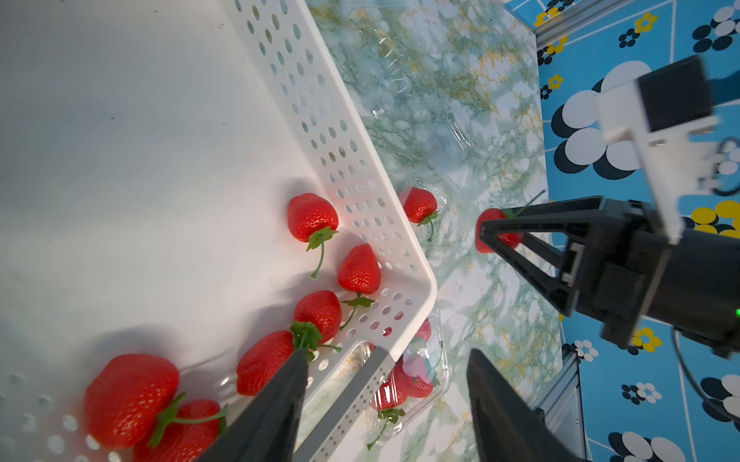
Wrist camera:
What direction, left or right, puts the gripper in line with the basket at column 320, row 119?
left
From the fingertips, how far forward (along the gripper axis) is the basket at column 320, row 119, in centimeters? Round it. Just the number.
15
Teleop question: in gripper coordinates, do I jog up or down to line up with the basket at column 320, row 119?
up
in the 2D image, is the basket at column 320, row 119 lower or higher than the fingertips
higher
